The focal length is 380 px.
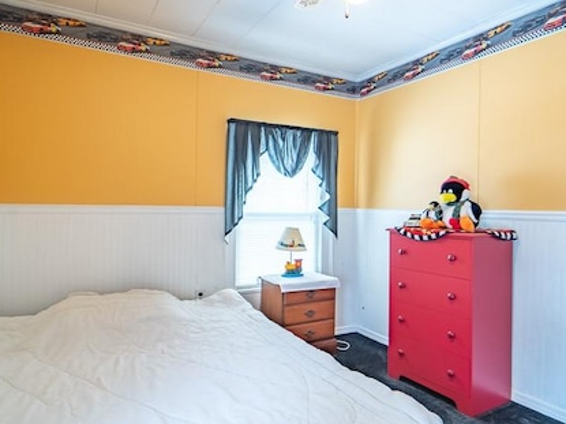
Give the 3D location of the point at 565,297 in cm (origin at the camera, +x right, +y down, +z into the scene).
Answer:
(173, 53, 231)

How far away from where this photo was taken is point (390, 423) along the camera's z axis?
51.3 inches

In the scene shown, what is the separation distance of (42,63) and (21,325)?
1734 millimetres

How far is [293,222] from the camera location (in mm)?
3661

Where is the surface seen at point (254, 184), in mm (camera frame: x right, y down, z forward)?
(-251, -241, 3366)

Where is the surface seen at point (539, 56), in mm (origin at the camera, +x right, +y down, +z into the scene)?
(1663, -1008, 2439)

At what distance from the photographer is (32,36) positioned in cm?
261

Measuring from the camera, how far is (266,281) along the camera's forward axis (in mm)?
3236

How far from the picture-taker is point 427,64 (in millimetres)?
3187

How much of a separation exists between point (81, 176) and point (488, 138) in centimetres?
295

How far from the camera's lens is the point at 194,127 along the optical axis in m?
3.14

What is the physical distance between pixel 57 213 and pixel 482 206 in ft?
9.96

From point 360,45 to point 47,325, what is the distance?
117 inches

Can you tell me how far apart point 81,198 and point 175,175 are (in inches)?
27.3

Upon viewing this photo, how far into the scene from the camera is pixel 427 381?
2.64 m

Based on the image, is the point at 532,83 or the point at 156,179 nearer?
the point at 532,83

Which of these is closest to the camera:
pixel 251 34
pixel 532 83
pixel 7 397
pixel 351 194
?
pixel 7 397

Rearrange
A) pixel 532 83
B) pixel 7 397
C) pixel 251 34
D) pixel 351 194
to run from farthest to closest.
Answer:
1. pixel 351 194
2. pixel 251 34
3. pixel 532 83
4. pixel 7 397

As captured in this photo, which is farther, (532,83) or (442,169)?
(442,169)

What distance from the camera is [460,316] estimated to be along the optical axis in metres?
2.42

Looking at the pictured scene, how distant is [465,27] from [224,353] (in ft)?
9.05

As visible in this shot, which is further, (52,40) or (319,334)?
(319,334)

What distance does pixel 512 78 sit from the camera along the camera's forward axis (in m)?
2.59
